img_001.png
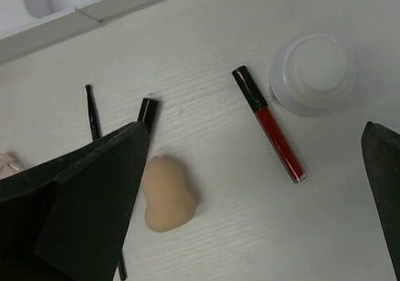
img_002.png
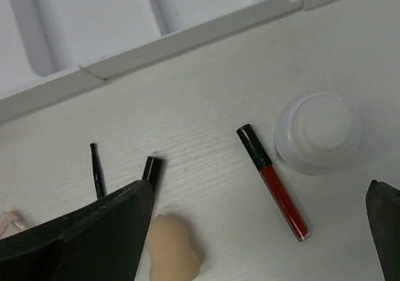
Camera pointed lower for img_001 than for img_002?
Yes
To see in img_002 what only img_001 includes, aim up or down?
Down
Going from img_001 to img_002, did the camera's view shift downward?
No
